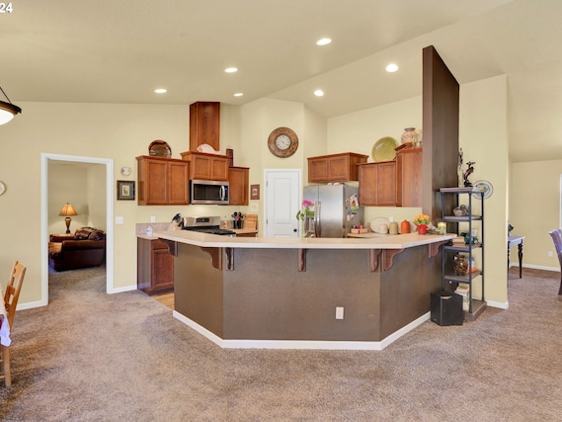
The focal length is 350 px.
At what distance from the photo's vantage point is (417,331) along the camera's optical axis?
3636 millimetres

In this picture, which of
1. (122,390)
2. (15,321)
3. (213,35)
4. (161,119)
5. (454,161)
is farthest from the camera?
(161,119)

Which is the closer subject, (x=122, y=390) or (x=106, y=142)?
(x=122, y=390)

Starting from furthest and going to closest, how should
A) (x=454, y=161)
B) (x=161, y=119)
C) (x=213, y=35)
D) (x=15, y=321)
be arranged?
1. (x=161, y=119)
2. (x=454, y=161)
3. (x=15, y=321)
4. (x=213, y=35)

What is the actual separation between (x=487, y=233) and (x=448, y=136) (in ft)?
4.62

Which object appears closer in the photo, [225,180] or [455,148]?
[455,148]

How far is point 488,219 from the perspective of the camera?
4647 mm

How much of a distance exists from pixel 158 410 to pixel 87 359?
1174mm

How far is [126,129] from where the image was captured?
5.38 m

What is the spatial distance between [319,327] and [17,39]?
136 inches

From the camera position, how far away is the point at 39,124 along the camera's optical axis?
4.60m

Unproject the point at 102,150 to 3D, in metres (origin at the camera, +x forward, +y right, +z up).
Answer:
(5.16, -2.65, 0.89)

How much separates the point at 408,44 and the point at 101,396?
449 centimetres

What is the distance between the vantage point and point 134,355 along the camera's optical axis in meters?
3.10

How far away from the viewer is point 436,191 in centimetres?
422

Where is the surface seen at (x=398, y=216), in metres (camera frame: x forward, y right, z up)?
(5.96, 2.03, -0.10)

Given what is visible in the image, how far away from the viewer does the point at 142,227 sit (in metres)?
5.55

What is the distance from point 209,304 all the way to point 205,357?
53cm

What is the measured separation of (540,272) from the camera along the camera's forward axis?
23.1ft

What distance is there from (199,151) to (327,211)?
240cm

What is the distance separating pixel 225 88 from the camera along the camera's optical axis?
494cm

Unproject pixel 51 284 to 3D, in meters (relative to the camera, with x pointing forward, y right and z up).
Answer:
(5.89, -3.88, -1.24)

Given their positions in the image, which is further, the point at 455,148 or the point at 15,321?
the point at 455,148
